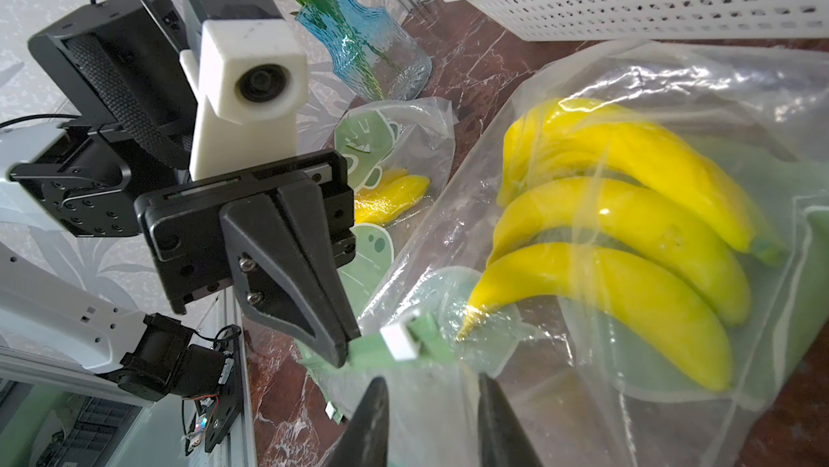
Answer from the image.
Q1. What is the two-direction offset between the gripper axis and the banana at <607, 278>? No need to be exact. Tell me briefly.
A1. Shift 9cm right and 3cm down.

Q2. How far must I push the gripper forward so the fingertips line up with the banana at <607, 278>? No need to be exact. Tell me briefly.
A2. Approximately 8cm.

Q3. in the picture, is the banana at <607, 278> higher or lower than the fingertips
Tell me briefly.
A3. In the picture, the banana at <607, 278> appears higher than the fingertips.

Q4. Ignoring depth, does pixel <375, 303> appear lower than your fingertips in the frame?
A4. No.

